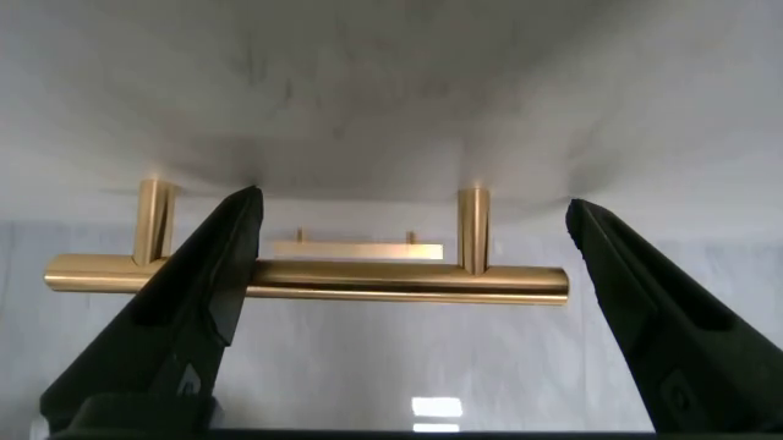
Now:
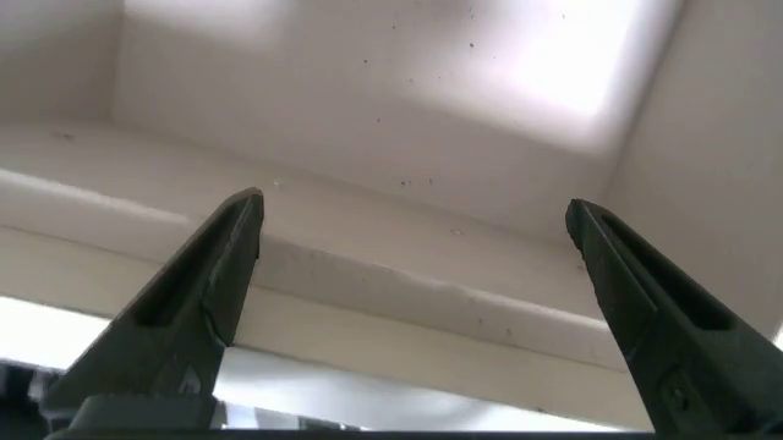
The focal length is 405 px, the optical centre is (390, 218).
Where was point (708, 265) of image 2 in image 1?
out of view
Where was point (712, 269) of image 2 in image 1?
out of view
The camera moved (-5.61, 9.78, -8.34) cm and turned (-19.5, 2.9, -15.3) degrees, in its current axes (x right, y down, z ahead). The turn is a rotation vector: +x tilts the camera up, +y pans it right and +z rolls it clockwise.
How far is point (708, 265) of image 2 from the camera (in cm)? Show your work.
Same point in image 1: out of view, so can't triangulate
Estimated depth ≈ 17.6 cm
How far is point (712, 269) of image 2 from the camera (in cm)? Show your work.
Same point in image 1: out of view, so can't triangulate
Estimated depth ≈ 17.4 cm
